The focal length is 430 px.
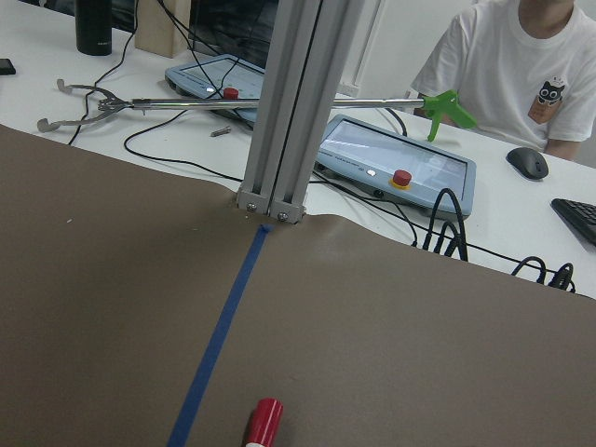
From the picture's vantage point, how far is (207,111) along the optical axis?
33.17 inches

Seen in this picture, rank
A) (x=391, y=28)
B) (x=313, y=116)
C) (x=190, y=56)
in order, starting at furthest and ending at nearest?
(x=391, y=28) → (x=190, y=56) → (x=313, y=116)

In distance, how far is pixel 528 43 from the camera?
1189 mm

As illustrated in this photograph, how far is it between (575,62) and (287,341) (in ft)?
4.134

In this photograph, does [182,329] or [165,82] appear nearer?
[182,329]

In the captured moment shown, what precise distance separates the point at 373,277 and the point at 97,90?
2.086 ft

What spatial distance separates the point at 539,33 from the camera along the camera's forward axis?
3.864 ft

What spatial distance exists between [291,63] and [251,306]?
20.1cm

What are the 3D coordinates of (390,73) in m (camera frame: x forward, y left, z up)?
(2.240, -0.481, 0.790)

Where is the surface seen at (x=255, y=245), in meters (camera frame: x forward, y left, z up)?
(0.411, 0.040, -0.019)

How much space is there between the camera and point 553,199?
870mm

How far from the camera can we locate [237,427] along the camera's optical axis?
275mm

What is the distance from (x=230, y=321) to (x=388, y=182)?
44.8cm

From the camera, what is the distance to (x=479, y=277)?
453 mm

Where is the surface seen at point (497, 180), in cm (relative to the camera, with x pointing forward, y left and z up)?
(90.0, -41.6, 9.4)

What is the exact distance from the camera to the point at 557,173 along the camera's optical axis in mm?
1000

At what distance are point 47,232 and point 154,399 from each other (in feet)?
0.599

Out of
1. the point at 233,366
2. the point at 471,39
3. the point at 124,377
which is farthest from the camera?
the point at 471,39

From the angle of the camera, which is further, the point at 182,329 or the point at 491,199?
the point at 491,199

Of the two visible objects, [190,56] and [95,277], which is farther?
[190,56]

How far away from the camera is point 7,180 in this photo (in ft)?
1.325

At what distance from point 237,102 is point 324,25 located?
0.486 meters

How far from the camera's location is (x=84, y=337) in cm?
29.9
